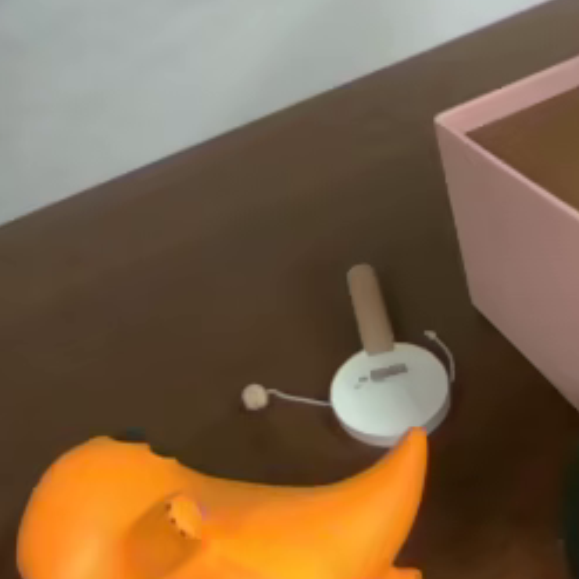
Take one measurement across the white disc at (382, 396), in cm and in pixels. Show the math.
Real size ≈ 4.9 cm
Opposite edges: (336, 412), (447, 374)
Apparent size = √((447 − 336)² + (412 − 374)²) = 117 px
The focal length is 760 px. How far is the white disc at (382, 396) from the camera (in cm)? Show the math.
Distance from the camera = focal length × real size / apparent size = 760 × 4.9 / 117 = 31.8 cm
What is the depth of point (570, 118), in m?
0.326
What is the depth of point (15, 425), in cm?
40.5
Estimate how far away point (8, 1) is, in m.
0.563
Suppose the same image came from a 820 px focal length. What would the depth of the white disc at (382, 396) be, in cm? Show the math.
Distance from the camera = focal length × real size / apparent size = 820 × 4.9 / 117 = 34.3 cm
